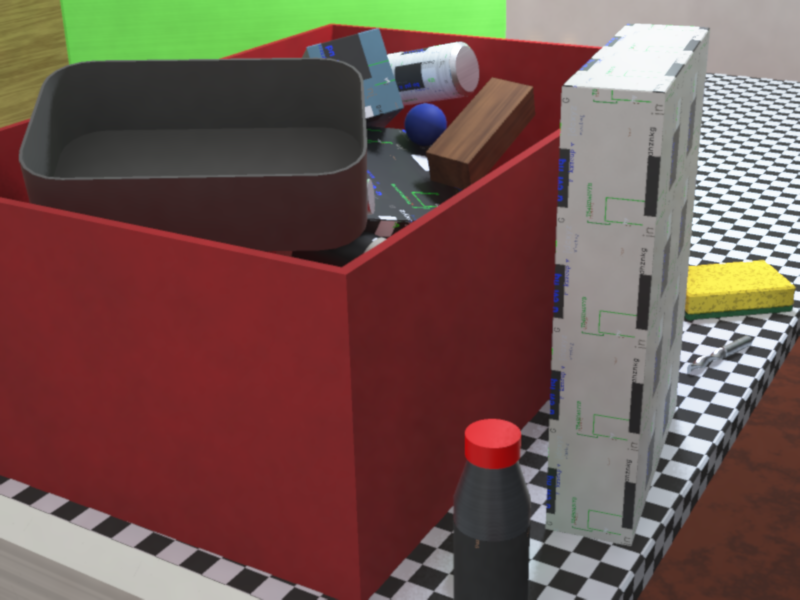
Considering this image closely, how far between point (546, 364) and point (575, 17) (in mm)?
2986

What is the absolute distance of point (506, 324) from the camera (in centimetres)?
80.2

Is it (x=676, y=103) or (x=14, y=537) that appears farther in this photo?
(x=676, y=103)

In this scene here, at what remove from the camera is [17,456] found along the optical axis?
0.81 meters

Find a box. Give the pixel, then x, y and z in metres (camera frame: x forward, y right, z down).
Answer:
(621,272), at (0.660, 0.130, -0.016)

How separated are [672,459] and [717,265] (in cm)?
32.4

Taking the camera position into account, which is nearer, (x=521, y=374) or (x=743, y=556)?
(x=521, y=374)

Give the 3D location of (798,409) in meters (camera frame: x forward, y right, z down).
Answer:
(2.139, 0.758, 0.208)

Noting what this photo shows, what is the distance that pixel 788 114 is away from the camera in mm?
1685

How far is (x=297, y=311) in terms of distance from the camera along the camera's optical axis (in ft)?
2.04

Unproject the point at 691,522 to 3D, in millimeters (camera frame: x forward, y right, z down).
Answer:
(1818, 471, 360)

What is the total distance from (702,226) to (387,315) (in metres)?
0.72

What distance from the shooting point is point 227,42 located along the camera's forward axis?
133.3 centimetres

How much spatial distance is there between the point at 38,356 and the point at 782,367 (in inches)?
72.97

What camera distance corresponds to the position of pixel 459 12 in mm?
1366

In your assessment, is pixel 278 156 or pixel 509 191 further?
pixel 278 156

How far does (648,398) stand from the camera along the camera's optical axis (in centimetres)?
71.6

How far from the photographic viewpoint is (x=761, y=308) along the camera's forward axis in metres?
1.05
